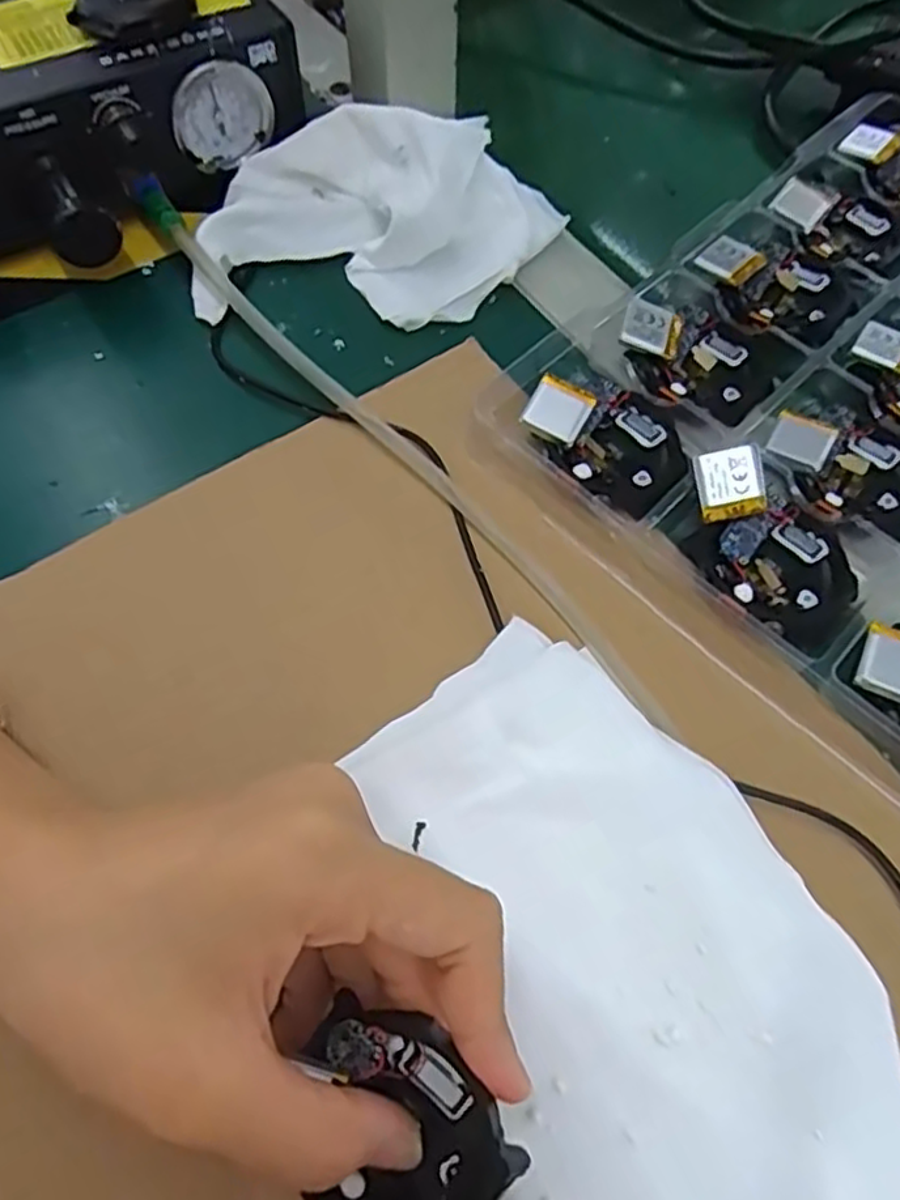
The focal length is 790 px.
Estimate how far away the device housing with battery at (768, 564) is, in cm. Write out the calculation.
Edges: (700, 525), (839, 632)
Actual size ≈ 5.9 cm
Apparent size = √((839 − 700)² + (632 − 525)²) = 175 px
Depth = focal length × actual size ÷ apparent size = 790 × 5.9 ÷ 175 = 26.6 cm
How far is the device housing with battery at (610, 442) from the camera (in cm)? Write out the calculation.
Edges: (535, 387), (679, 483)
Actual size ≈ 6.3 cm
Apparent size = √((679 − 535)² + (483 − 387)²) = 173 px
Depth = focal length × actual size ÷ apparent size = 790 × 6.3 ÷ 173 = 28.8 cm
